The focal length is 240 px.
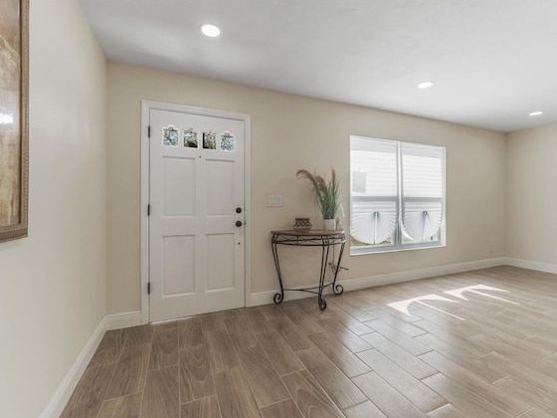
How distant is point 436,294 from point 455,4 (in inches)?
118

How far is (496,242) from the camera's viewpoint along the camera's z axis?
14.6ft

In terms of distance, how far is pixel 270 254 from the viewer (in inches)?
112

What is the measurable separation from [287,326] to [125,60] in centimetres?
292

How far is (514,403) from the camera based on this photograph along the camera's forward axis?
1.34 m

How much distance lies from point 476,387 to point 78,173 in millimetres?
2919

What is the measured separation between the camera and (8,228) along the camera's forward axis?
0.98 m

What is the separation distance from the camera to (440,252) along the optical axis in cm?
389

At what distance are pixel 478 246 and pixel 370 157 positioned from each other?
109 inches

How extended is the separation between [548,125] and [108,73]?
6.42 meters

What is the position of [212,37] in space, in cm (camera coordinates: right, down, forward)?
(-53, -139, 202)

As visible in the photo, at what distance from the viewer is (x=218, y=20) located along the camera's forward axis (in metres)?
1.84

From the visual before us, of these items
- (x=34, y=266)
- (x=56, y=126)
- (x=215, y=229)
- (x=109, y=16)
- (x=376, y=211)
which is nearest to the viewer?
(x=34, y=266)

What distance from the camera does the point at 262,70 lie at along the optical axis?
248cm

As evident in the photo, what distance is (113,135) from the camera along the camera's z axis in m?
2.35

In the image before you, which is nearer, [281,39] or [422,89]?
[281,39]

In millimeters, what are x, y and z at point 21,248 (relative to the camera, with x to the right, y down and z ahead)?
(-1095, 169, 1090)

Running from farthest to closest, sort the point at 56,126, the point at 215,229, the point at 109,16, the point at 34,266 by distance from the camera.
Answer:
the point at 215,229
the point at 109,16
the point at 56,126
the point at 34,266

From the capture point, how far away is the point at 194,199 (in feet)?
8.50

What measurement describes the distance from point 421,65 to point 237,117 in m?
1.94

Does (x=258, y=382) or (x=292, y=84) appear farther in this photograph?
(x=292, y=84)

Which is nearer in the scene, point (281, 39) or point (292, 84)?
point (281, 39)

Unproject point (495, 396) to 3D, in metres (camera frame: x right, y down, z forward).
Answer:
(1.29, 1.11, 1.40)
